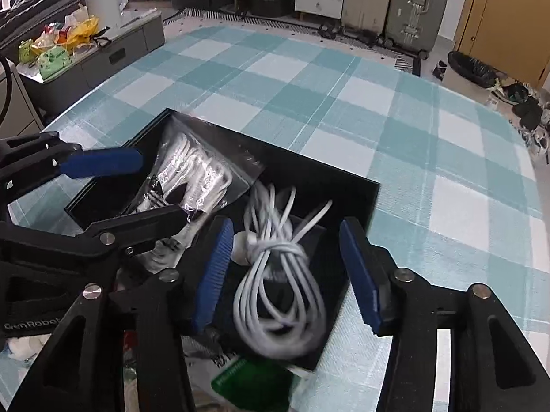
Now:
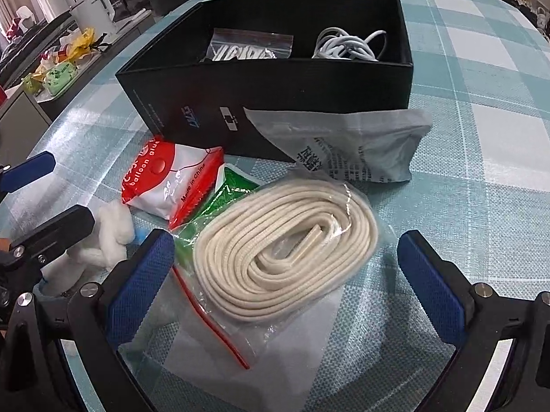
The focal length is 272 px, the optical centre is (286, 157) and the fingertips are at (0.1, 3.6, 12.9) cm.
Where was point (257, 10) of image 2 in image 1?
[228, 134]
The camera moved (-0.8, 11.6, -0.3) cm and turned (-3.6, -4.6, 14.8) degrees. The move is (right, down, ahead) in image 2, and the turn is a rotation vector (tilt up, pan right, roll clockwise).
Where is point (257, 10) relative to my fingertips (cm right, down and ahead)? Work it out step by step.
Match in image 1: (228, 134)
Lens distortion: too large to triangulate
Depth by eye ≈ 21.0 cm
Right of the camera ≈ -2.5 cm
Down from the camera ≈ -12.7 cm
Offset = (right, down, depth) − fingertips = (-2.5, -12.7, 21.0) − (0.1, 3.6, 12.9) = (-2.6, -16.3, 8.1) cm
Is that point where the fingertips would close? no
